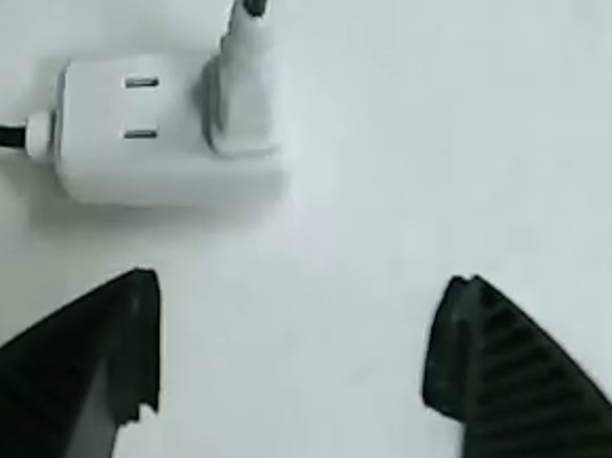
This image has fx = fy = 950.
Tell me how far into the scene the spot at pixel x=24, y=204 sits, measured from the camera. I need it in m. Use a full sentence. The range from the camera to the spot at pixel x=24, y=204 is 0.209 m.
Could you estimate how far the plug at x=247, y=95 is from the camera? I need it in m. Use a full sentence. From the viewpoint of this photo, the plug at x=247, y=95 is 0.180 m away.
Calculate the distance from the plug at x=247, y=95 to the spot at pixel x=289, y=196. I need it in m. Use a full sentence. The 3D distance between the plug at x=247, y=95 and the spot at pixel x=289, y=196 comes to 0.037 m.
the camera and the white socket at x=139, y=129 more than 0.4 m apart? Reply YES or NO. NO.
What distance separates the spot at pixel x=331, y=272 from the camera? I need it in m. Use a full sentence. The range from the camera to the spot at pixel x=331, y=272 is 0.210 m.
camera to the spot at pixel x=465, y=9 distance pls
I need it in m. Use a full sentence. The spot at pixel x=465, y=9 is at a depth of 0.220 m.
Is the gap between the camera and the spot at pixel x=303, y=259 smaller than 0.1 m? Reply YES or NO. NO.
Report the depth value at the spot at pixel x=417, y=227. I need it in m. Use a full sentence. The spot at pixel x=417, y=227 is at a depth of 0.212 m.
